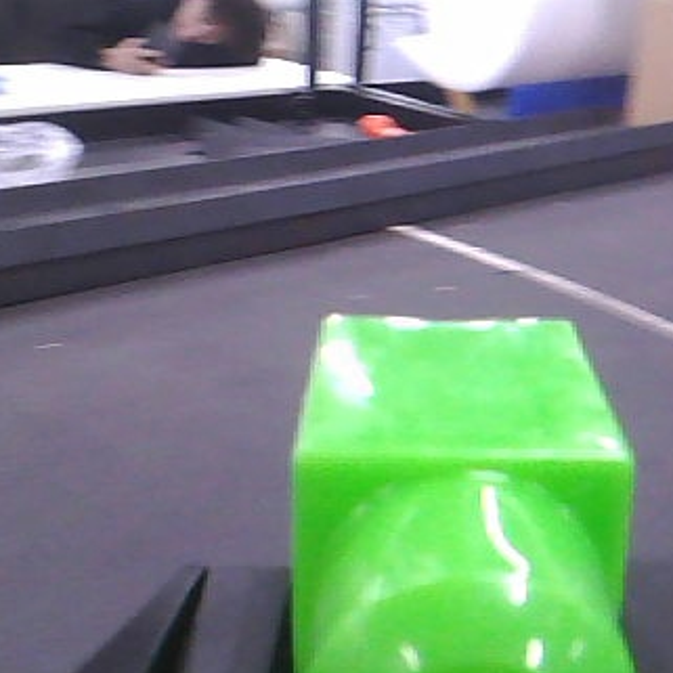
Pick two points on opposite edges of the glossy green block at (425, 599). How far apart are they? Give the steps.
Real span ≈ 3.2 cm
Edge pixels: (292, 599), (623, 599)
Span in the image = 623 - 292 = 331 px
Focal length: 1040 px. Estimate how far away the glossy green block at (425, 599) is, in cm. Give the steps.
Depth = focal length · real span / span in the image = 1040 · 3.2 / 331 = 10.1 cm
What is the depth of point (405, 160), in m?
1.511
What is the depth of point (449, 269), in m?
1.140
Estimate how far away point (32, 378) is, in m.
0.833
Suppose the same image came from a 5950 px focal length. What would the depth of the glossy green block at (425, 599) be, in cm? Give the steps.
Depth = focal length · real span / span in the image = 5950 · 3.2 / 331 = 57.5 cm
